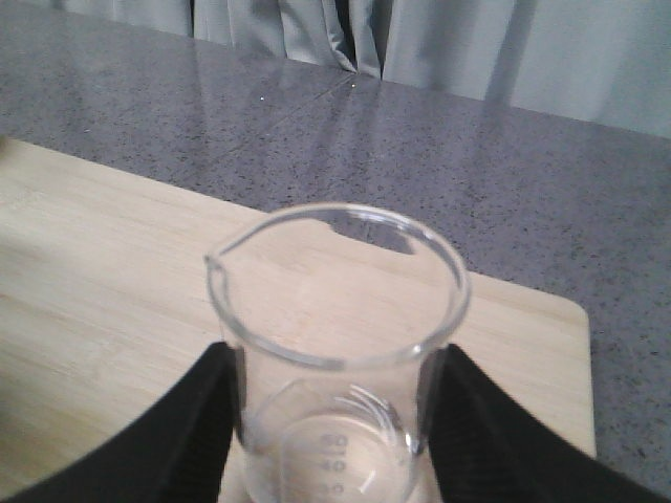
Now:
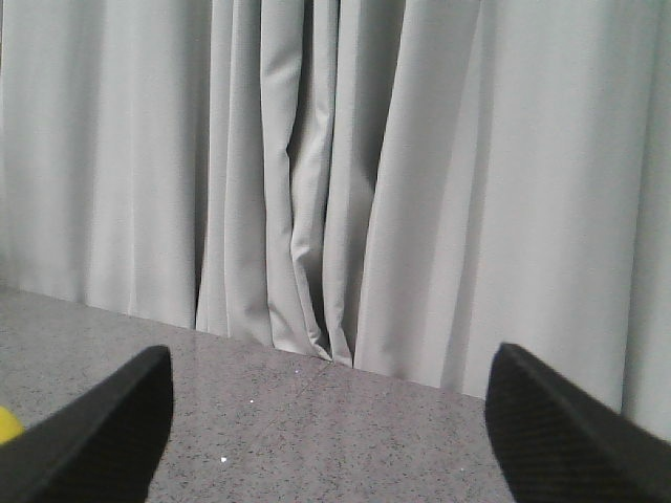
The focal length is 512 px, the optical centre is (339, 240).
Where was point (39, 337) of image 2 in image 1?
[8, 33]
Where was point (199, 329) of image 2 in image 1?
[198, 37]
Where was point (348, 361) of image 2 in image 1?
[376, 71]
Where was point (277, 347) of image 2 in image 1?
[291, 57]
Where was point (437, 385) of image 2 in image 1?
[481, 97]
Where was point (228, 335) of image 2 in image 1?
[232, 43]
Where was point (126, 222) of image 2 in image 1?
out of view
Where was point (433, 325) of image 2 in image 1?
[485, 22]
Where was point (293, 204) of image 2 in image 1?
out of view
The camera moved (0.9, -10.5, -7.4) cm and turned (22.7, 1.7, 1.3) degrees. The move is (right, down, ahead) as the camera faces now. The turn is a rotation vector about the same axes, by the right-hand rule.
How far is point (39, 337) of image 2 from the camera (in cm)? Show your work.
Same point in image 1: (8, 33)
Lens distortion: small
Without the rotation = (8, 33) rotated by (-22.7, -1.7, -1.3) degrees = (9, 252)
Parallax in y = 252 - 337 = -85 px
Pixels from centre = 252 - 240 = 12 px
Depth = (focal length * move down - pixels from centre * move ahead) / parallax = (512 * (-10.5) - 12 * (-7.4)) / (-85) = (-5376 - (-88.8)) / (-85) = -5287.2 / (-85) = 62.2 cm
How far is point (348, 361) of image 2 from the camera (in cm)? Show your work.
Same point in image 1: (376, 71)
Lens distortion: small
Without the rotation = (376, 71) rotated by (-22.7, -1.7, -1.3) degrees = (358, 279)
Parallax in y = 279 - 361 = -82 px
Pixels from centre = 279 - 240 = 39 px
Depth = (focal length * move down - pixels from centre * move ahead) / parallax = (512 * (-10.5) - 39 * (-7.4)) / (-82) = (-5376 - (-288.6)) / (-82) = -5087.4 / (-82) = 62.0 cm
